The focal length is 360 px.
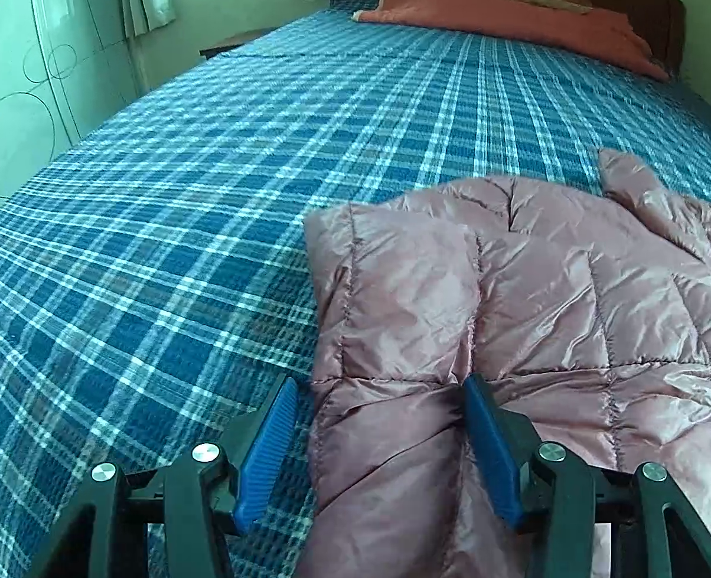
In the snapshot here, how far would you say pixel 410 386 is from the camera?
10.4 centimetres

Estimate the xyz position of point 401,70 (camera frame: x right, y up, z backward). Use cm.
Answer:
(6.0, 31.0, -44.8)

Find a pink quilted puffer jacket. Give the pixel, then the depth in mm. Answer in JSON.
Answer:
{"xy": [586, 323], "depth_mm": 113}

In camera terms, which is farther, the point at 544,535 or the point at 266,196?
the point at 266,196

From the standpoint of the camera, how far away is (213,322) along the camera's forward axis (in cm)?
16.2

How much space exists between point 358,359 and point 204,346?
8.3 cm

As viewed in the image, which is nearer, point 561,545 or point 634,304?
point 561,545

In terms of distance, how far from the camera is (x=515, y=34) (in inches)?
29.00

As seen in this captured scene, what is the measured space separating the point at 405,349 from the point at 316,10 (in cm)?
164.3

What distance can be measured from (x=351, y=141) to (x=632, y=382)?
0.265m

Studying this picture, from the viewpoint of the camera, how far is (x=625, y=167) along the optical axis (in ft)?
0.605

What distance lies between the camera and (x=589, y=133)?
0.306 metres

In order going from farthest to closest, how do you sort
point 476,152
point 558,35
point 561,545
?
point 558,35 → point 476,152 → point 561,545

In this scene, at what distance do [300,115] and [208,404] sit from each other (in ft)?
0.974

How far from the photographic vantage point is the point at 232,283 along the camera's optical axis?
0.179 metres

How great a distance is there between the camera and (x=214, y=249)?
197mm

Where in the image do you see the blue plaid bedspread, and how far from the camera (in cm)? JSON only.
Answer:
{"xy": [173, 194], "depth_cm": 24.3}

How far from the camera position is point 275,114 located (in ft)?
1.123

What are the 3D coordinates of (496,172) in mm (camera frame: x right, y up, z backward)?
(104, 88, -248)
